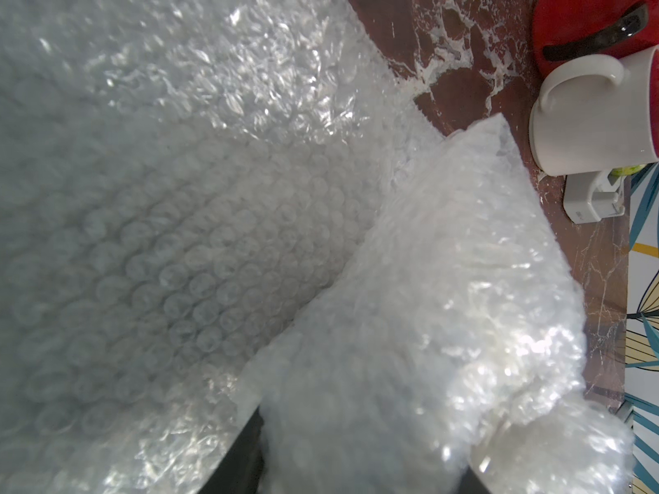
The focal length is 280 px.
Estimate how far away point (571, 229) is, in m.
0.34
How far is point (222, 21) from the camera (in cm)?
11.2
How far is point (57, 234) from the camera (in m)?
0.09
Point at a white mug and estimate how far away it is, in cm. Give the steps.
Pixel: (601, 114)
Opposite edges: (592, 55), (608, 169)
Size in the image = √((608 − 592)² + (169 − 55)²) = 115 px
Physical size ≈ 9.3 cm
Distance = focal length × physical size / size in the image = 280 × 9.3 / 115 = 22.6 cm
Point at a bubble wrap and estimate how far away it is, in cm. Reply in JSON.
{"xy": [183, 148], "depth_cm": 10.7}
